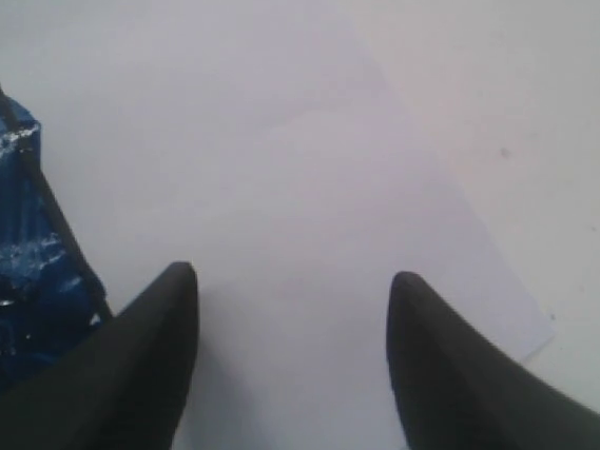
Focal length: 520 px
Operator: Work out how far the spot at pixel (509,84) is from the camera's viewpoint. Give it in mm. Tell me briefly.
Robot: The range from the camera to the spot at pixel (509,84) is 164 mm.
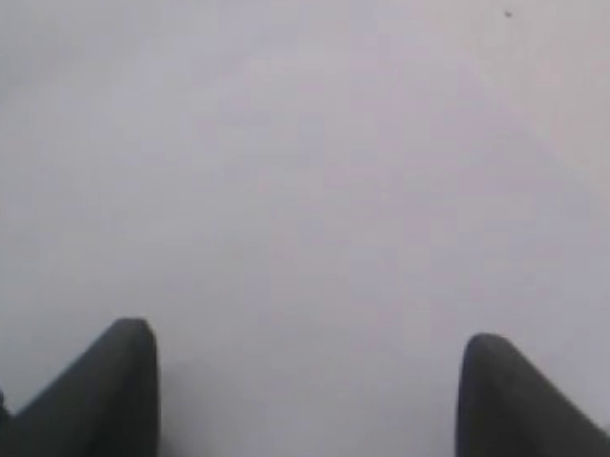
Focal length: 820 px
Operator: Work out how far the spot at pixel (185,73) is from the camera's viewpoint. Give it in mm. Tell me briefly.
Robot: The range from the camera to the spot at pixel (185,73) is 149 mm.
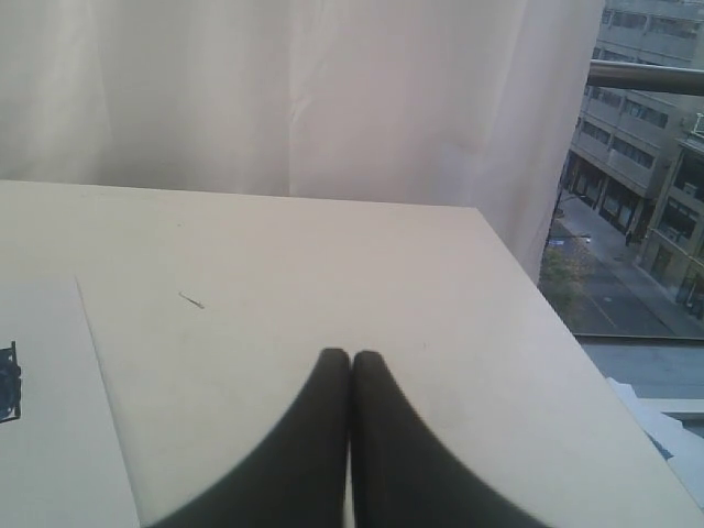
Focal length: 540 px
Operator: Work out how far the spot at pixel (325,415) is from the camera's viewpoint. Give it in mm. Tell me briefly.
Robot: The range from the camera to the spot at pixel (325,415) is 84 mm.
